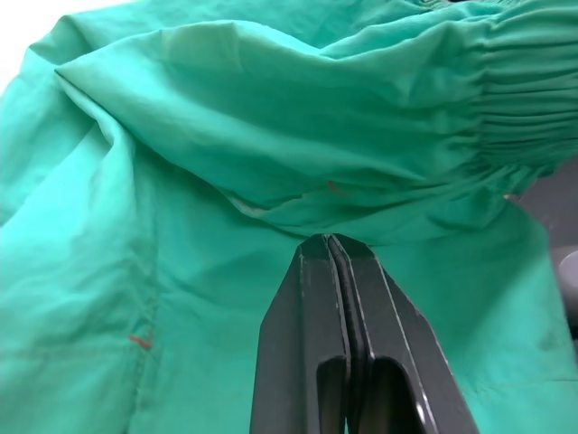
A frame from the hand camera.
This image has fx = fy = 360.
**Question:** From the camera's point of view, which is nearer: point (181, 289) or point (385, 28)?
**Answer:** point (385, 28)

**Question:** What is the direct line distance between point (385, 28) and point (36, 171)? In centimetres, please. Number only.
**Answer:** 11.9

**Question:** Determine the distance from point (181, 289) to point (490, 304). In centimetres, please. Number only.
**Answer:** 9.3

